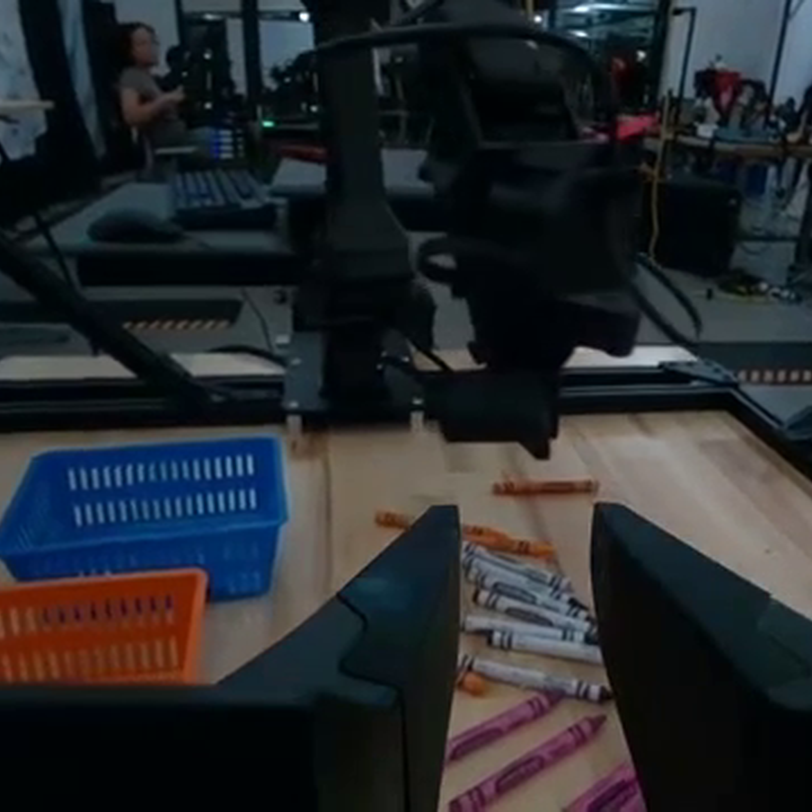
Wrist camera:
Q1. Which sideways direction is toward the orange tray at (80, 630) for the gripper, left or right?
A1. left

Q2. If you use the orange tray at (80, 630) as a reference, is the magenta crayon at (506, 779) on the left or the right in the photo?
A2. right

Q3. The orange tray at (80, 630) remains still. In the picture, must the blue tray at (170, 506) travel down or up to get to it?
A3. down

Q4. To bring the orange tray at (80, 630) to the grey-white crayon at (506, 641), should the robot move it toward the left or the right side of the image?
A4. right

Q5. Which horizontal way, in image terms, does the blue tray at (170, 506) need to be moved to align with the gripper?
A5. right

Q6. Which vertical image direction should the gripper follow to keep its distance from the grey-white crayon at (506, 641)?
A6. up

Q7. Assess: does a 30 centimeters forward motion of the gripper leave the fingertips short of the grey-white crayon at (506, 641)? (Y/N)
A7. N

